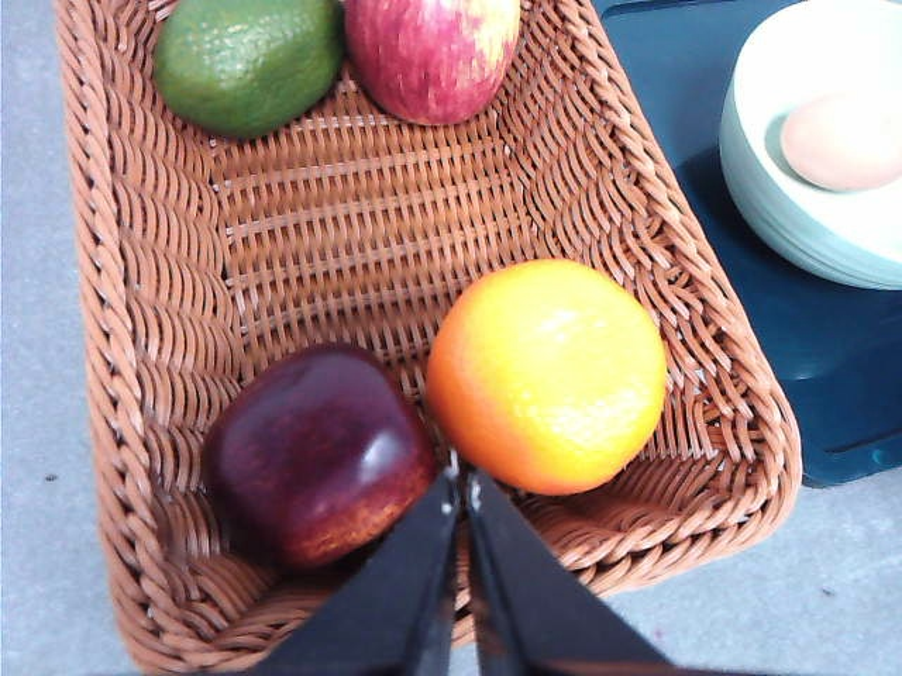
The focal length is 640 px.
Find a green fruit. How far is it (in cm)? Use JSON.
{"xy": [243, 66], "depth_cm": 23.7}
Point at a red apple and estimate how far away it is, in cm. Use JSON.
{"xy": [430, 59], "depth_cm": 24.3}
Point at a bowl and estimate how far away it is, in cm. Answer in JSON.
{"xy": [819, 48], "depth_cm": 30.5}
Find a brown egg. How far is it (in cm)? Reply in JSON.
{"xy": [840, 140], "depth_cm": 30.8}
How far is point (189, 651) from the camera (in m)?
0.150
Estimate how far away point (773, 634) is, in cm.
23.5
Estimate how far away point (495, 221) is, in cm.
27.9
